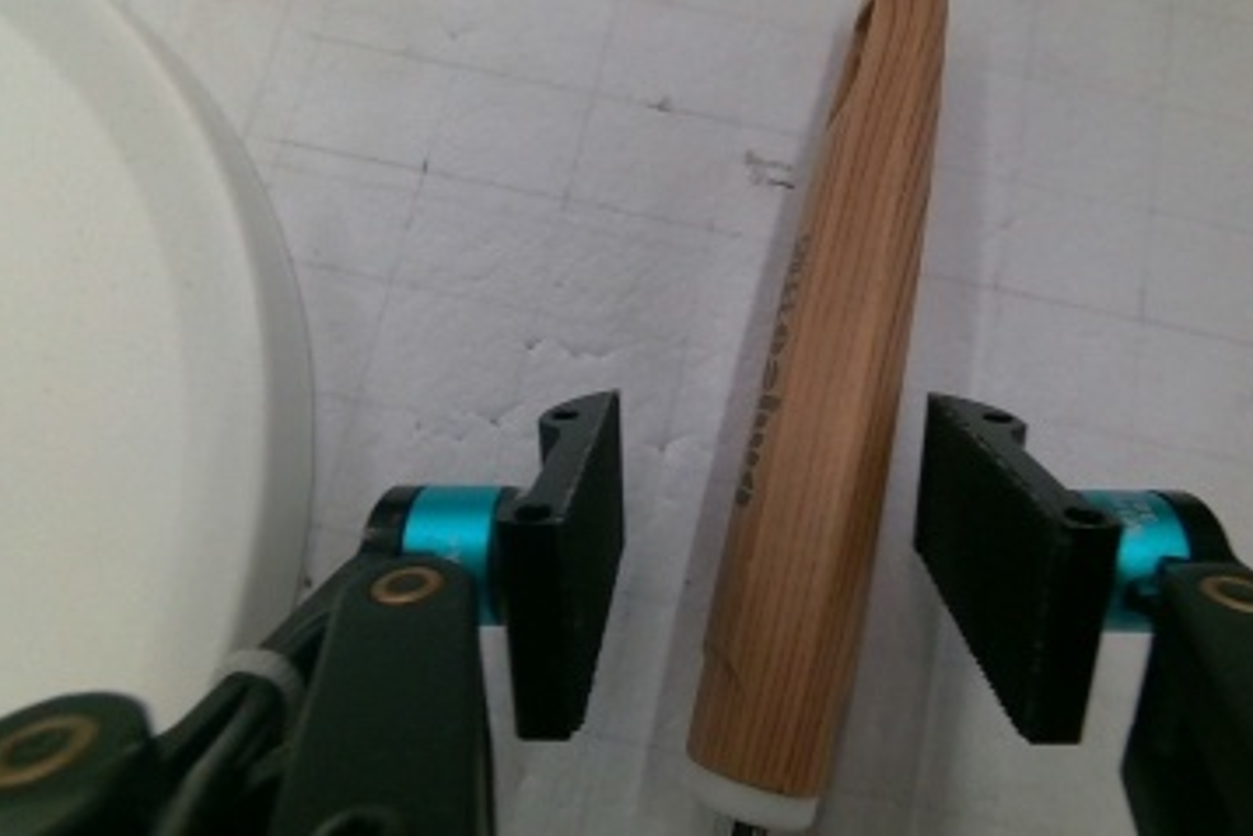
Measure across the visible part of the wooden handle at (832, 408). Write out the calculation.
Actual size: about 1.8 cm
Opposite edges: (760, 395), (897, 421)
Size in pixels = sqrt((897 - 760)^2 + (421 - 395)^2) = 139 px
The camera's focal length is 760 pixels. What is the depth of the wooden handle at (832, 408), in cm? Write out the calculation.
Distance = focal length * actual size / size in pixels = 760 * 1.8 / 139 = 9.8 cm
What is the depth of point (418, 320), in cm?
11.9
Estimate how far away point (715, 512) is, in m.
0.115
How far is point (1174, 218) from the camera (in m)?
0.126
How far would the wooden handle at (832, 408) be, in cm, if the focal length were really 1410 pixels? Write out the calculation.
Distance = focal length * actual size / size in pixels = 1410 * 1.8 / 139 = 18.3 cm
